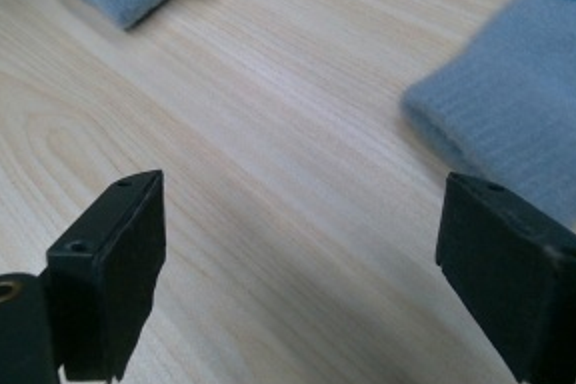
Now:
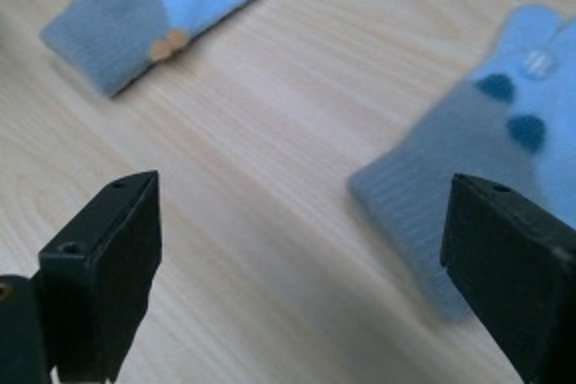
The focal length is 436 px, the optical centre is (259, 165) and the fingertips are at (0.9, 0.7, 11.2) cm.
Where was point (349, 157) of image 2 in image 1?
[397, 77]
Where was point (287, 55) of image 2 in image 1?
out of view
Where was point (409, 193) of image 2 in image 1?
[478, 100]
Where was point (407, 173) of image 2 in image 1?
[473, 80]
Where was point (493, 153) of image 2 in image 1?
[570, 58]
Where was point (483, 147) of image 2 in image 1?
[558, 52]
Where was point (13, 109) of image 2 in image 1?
[19, 47]
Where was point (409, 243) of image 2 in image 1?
[481, 154]
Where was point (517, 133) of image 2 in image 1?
out of view
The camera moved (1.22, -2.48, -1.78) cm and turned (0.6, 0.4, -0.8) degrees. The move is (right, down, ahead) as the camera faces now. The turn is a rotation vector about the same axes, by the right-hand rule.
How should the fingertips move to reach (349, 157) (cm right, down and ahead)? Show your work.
Match in image 1: (397, 77)
Lens distortion: small
Without the rotation = (397, 77) rotated by (-0.6, -0.4, 0.8) degrees = (395, 84)
Disparity in y = 84 - 157 = -73 px
Pixels from centre = 84 - 165 = -81 px
Depth = (focal length * move down - pixels from centre * move ahead) / disparity = (436 * (-2.48) - (-81) * (-1.78)) / (-73) = (-1081.28 - 144.18) / (-73) = -1225.46 / (-73) = 16.8 cm
Right of the camera = (x - centre x) * depth / focal length = (349 - 259) * 16.8 / 436 = 3.5 cm
Down from the camera = (y - centre y) * depth / focal length = (157 - 165) * 16.8 / 436 = -0.3 cm
From the fingertips = (right, down, depth) - fingertips = (3.5, -0.3, 16.8) - (0.9, 0.7, 11.2) = (2.6, -1.0, 5.6) cm
Between the fingers? no
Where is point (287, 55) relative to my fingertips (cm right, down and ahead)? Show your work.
Match in image 1: out of view, so can't triangulate
Depth ~ 19.3 cm
Right of the camera = (x - centre x) * depth / focal length = (287 - 259) * 19.3 / 436 = 1.2 cm
Down from the camera = (y - centre y) * depth / focal length = (55 - 165) * 19.3 / 436 = -4.9 cm
From the fingertips = (right, down, depth) - fingertips = (1.2, -4.9, 19.3) - (0.9, 0.7, 11.2) = (0.3, -5.6, 8.1) cm
Between the fingers? no
